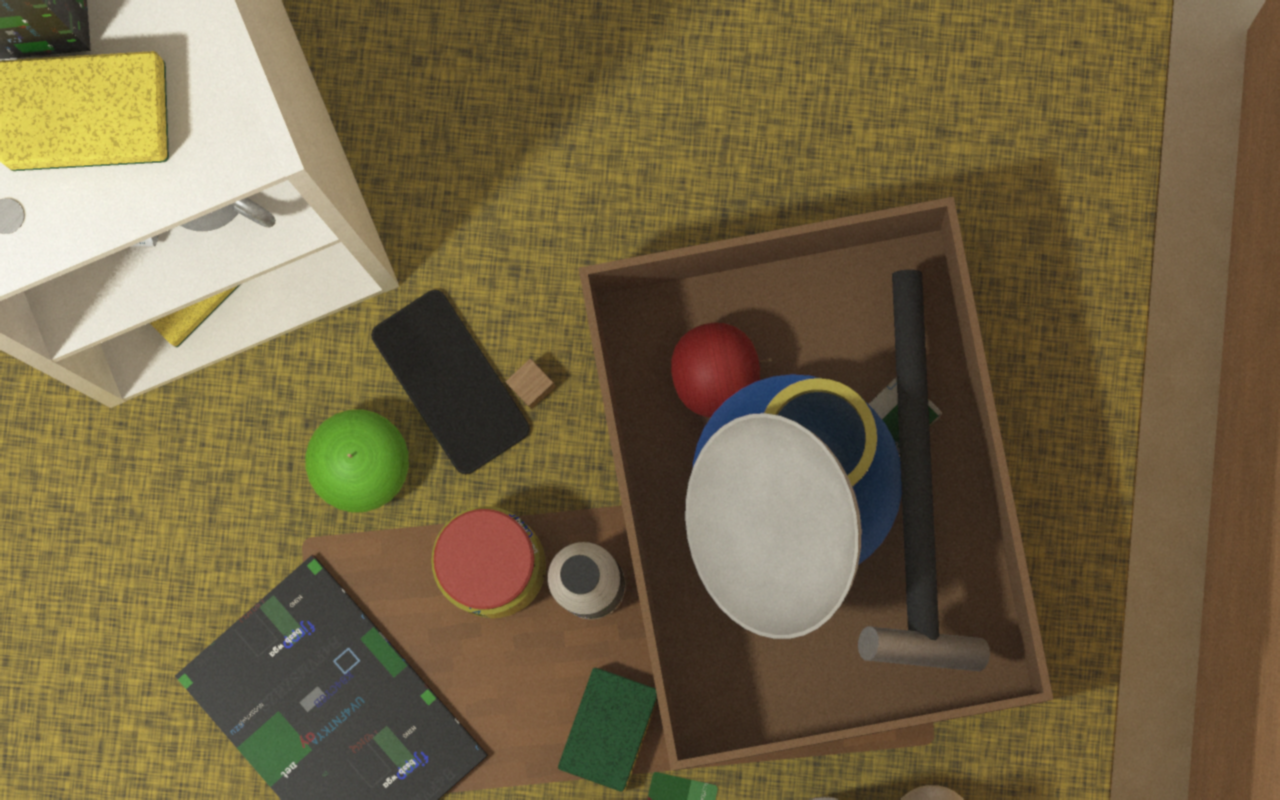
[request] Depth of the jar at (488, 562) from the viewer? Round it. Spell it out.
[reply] Two hundred fifty-nine centimetres.
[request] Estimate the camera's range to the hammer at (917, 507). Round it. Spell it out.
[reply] Two hundred sixty centimetres.
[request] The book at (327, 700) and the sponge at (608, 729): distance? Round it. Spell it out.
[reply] Twenty-three centimetres.
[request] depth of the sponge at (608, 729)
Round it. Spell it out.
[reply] Two hundred sixty-four centimetres.
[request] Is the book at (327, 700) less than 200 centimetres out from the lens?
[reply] Nope.
